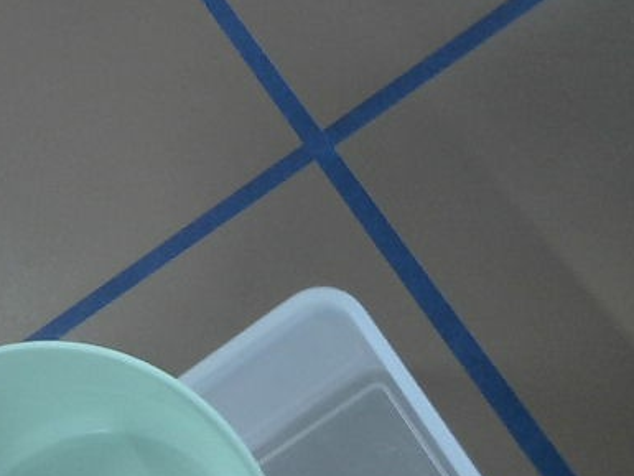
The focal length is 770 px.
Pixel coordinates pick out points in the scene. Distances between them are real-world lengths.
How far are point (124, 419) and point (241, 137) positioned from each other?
176 mm

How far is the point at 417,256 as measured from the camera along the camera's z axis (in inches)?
12.57

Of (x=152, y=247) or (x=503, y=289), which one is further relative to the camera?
(x=152, y=247)

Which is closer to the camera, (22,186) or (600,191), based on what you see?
(600,191)

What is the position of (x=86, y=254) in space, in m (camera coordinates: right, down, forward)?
(-0.110, 0.008, 0.357)

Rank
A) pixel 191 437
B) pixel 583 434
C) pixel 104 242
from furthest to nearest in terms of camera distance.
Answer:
pixel 104 242
pixel 583 434
pixel 191 437

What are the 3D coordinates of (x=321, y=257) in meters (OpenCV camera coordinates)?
(0.002, 0.008, 0.329)

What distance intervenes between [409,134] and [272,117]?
6.4 cm

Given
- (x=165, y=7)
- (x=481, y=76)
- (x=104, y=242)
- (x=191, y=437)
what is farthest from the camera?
(x=165, y=7)

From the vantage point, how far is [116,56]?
38.4 centimetres

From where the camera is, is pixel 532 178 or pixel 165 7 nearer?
pixel 532 178

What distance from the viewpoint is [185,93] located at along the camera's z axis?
368 millimetres

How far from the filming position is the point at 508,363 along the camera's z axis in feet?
0.985

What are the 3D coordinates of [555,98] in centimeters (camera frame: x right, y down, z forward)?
(9.7, -5.8, 32.3)

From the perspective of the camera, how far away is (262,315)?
328mm

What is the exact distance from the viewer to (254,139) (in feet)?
1.153

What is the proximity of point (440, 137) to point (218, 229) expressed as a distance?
0.105 m

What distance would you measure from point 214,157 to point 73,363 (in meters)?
0.178

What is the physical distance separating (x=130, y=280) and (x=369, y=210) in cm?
11.4

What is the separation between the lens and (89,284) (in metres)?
0.353

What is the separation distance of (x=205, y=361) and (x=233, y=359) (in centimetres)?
1.2

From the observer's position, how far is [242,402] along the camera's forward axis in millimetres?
317

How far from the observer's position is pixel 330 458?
1.001ft
